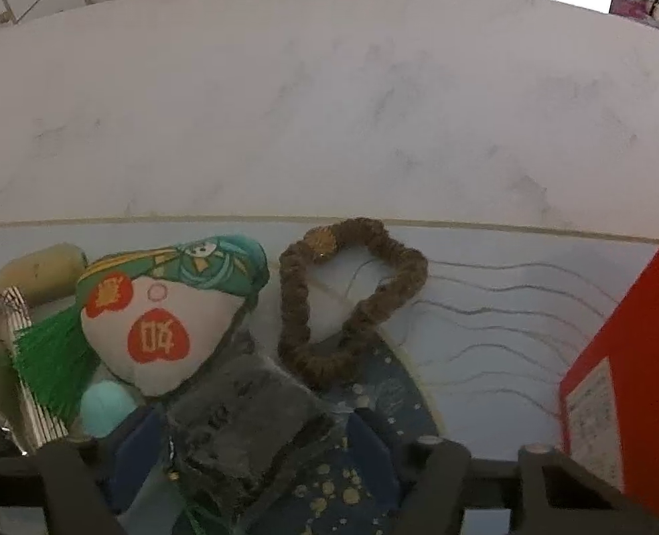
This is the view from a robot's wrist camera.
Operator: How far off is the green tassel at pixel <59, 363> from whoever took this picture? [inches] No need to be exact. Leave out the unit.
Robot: 7
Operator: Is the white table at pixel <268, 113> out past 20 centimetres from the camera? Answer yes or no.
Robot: Yes
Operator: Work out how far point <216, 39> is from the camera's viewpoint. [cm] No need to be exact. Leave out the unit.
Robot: 34
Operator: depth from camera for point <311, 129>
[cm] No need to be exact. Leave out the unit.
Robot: 27
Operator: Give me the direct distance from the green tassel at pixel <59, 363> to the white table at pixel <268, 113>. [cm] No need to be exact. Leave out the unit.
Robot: 18
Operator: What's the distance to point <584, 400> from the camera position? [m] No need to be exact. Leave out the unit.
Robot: 0.15
